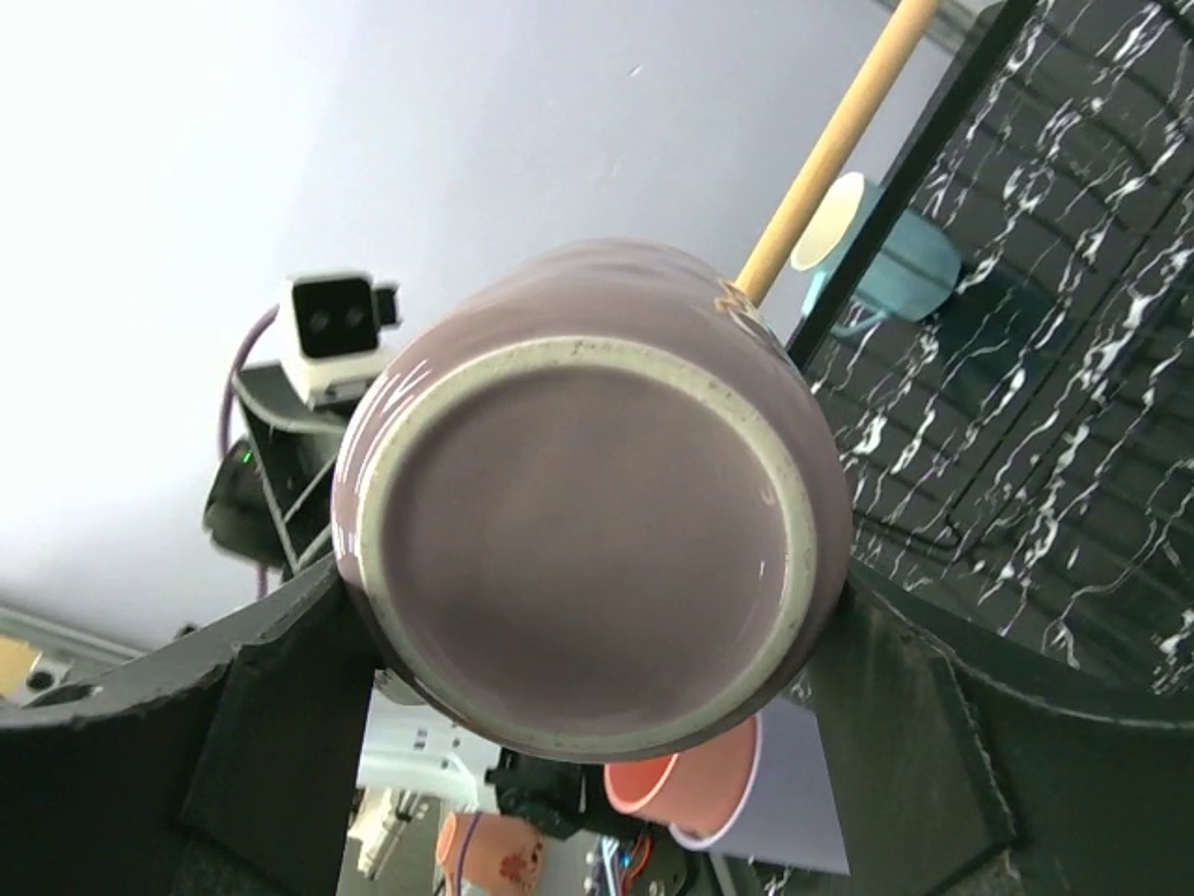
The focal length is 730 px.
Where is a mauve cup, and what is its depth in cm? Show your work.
Pixel: (590, 499)
Endpoints: (382, 649), (804, 385)
Apparent span = √((804 − 382)² + (649 − 385)²) = 498 px
True span ≈ 7.7 cm
Distance from the camera = focal length × true span ÷ apparent span = 730 × 7.7 ÷ 498 = 11.3 cm
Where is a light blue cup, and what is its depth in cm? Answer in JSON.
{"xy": [915, 271], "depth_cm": 54.4}
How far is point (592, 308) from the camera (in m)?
0.101
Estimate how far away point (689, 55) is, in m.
0.726
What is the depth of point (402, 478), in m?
0.106
